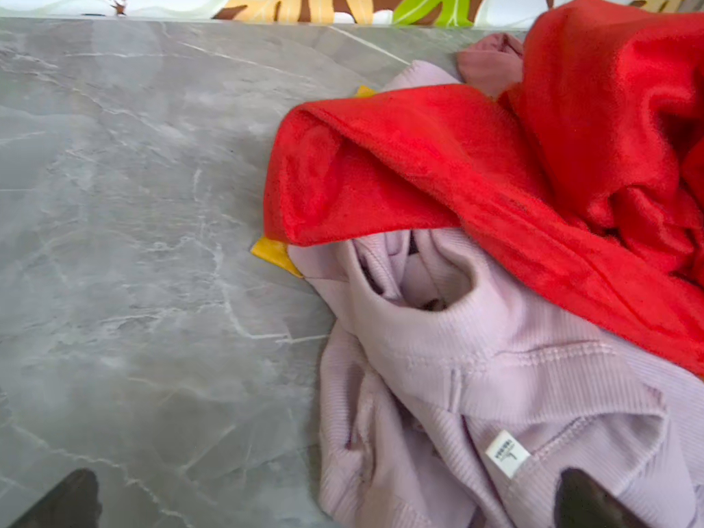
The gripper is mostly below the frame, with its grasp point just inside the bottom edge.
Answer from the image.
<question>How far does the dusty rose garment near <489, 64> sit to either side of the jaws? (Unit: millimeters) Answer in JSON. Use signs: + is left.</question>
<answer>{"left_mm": -155}</answer>
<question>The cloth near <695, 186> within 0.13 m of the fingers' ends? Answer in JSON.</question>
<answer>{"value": false}</answer>
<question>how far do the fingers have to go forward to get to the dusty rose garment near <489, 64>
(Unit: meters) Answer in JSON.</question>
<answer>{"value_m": 0.379}</answer>
